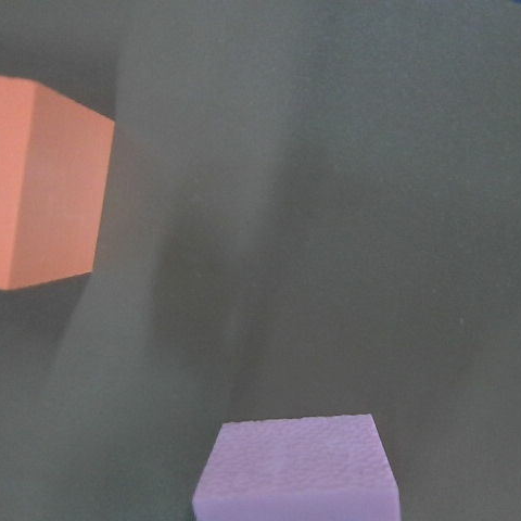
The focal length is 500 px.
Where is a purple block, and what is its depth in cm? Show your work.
Position in the image: (307, 469)
Endpoints: (206, 467), (390, 467)
Size in pixels = 390 - 206 = 184 px
Actual size ~ 5.1 cm
Distance from the camera = focal length * actual size / size in pixels = 500 * 5.1 / 184 = 13.9 cm
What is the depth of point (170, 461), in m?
0.198
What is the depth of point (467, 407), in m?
0.192
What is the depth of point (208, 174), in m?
0.187
